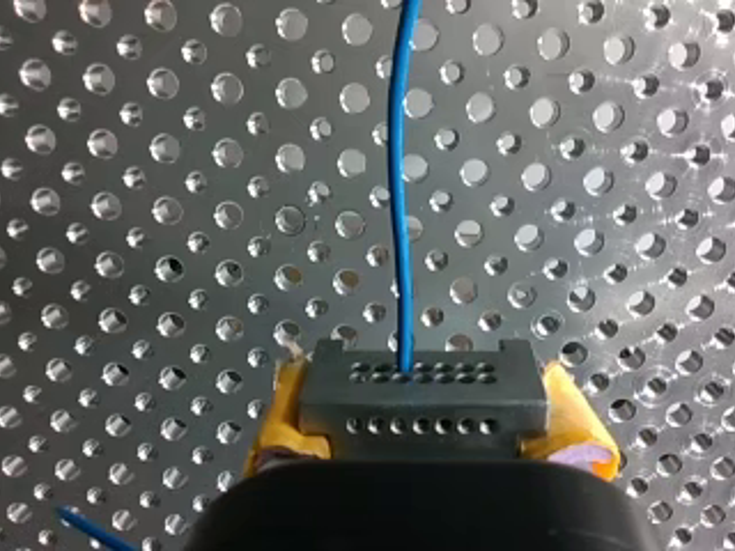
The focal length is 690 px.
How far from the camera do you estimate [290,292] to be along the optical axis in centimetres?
23.9

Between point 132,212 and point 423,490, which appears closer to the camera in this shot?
point 423,490

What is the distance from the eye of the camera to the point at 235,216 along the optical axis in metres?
0.234

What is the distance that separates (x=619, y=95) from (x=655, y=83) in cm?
1.2

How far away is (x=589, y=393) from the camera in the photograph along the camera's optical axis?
0.241 meters

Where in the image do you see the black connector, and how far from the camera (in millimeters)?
(421, 389), 116 millimeters

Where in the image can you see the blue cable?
[398, 173]

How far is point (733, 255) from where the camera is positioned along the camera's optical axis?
0.736 ft

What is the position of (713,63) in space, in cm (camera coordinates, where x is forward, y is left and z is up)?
(20.9, -10.6, 6.5)

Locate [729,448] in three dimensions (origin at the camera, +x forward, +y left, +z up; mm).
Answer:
(243, -131, -63)

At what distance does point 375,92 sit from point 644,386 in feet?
0.450

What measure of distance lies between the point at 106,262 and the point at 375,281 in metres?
0.091

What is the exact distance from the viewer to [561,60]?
21.2cm

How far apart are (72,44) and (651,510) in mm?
257

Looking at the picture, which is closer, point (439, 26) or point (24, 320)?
point (439, 26)

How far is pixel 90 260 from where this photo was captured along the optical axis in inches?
9.48

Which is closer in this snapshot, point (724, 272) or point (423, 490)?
point (423, 490)

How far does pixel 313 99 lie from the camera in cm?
22.1

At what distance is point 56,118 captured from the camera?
0.229m
